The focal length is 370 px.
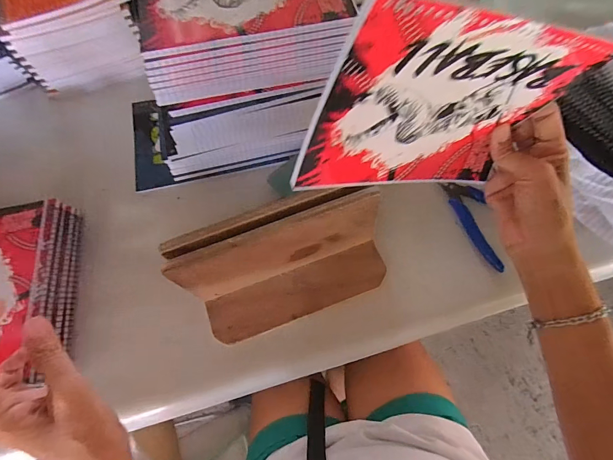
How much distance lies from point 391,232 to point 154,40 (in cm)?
30.9

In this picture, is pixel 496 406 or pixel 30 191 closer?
pixel 30 191

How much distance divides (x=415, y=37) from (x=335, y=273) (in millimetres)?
256

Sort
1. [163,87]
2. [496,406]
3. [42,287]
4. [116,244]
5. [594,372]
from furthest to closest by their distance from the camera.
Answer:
1. [496,406]
2. [116,244]
3. [42,287]
4. [163,87]
5. [594,372]

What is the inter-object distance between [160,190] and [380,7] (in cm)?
36.2

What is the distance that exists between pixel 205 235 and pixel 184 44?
0.563 feet

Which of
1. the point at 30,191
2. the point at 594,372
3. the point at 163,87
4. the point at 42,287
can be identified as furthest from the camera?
the point at 30,191

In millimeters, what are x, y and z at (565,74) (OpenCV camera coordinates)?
(184, -111, 261)

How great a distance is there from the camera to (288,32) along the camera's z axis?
1.073 ft

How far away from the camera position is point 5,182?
475 millimetres

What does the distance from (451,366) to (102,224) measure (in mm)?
1060

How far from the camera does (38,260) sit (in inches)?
14.97

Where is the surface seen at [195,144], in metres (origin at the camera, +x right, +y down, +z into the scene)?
(-0.121, -0.094, 0.402)

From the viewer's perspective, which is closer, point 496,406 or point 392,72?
point 392,72

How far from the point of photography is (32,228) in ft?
1.289

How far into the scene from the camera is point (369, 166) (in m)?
0.296

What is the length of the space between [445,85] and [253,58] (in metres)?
0.180

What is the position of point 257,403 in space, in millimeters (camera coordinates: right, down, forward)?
(-74, 263, 555)

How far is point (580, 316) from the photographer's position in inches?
11.34

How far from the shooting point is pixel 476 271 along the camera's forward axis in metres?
0.409

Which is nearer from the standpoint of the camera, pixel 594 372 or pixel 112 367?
pixel 594 372

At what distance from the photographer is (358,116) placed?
246mm

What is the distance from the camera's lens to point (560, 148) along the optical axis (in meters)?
0.305
